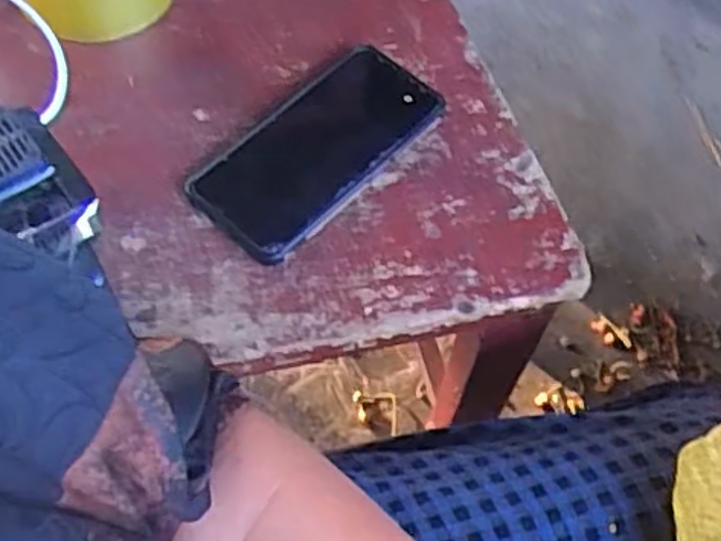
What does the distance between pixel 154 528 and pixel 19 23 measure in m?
0.404

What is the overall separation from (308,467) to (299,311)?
0.154 metres

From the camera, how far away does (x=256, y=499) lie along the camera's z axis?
35.9cm

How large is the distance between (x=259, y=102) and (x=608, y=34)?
1.154m

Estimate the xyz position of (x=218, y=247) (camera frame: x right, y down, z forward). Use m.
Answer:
(-0.086, -0.014, 0.534)

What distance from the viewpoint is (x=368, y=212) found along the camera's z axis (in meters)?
0.561

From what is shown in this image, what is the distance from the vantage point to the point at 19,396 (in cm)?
28.0

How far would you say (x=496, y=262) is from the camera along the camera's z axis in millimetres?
541

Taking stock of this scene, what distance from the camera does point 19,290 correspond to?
0.299 metres

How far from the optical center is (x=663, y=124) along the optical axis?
142.5cm

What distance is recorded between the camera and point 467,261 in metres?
0.541

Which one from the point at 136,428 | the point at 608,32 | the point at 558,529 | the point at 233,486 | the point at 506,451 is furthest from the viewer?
the point at 608,32

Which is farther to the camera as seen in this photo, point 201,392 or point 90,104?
point 90,104

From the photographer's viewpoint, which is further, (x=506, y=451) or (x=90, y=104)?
(x=90, y=104)

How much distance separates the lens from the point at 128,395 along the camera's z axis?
0.317 m

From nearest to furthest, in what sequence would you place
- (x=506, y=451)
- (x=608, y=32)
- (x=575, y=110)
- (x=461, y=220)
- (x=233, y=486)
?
(x=233, y=486) → (x=506, y=451) → (x=461, y=220) → (x=575, y=110) → (x=608, y=32)

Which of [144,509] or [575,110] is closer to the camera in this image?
[144,509]

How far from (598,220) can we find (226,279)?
0.873m

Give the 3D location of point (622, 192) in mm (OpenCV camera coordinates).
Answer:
(400, -119, 1317)

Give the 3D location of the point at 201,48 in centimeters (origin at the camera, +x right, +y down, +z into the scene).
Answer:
(-11.4, -16.1, 62.9)

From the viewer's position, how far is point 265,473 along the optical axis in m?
0.367

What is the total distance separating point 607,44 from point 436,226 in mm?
1127

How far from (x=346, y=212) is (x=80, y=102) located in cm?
19.6
